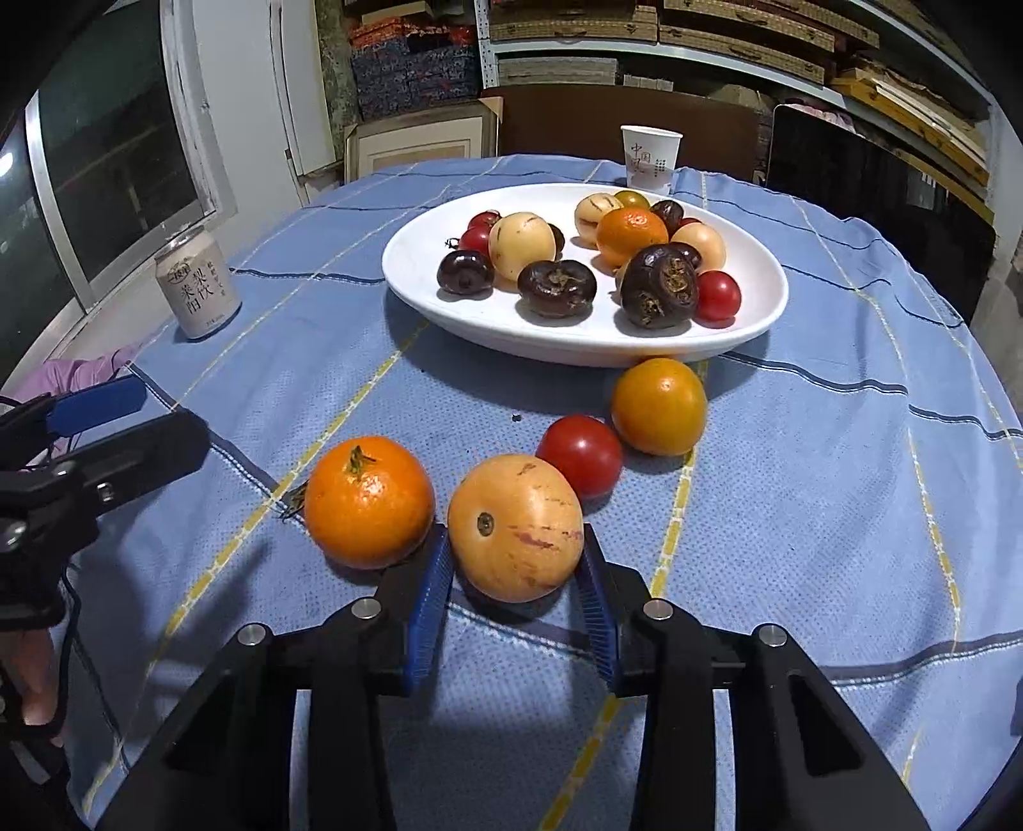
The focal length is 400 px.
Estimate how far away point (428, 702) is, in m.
0.100
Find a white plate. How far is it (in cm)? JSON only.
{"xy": [605, 339], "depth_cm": 14.0}
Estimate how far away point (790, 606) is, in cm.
10.6
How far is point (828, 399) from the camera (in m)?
0.164
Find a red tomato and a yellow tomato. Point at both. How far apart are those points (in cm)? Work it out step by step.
Red tomato: at (580, 445), depth ≈ 12.8 cm
Yellow tomato: at (658, 402), depth ≈ 13.2 cm
Offset across the image ≈ 3.3 cm
Depth offset = 13.2 - 12.8 = 0.4 cm
Total distance = √(offset across the image² + depth offset²) = √(3.3² + 0.4²) = 3.3 cm
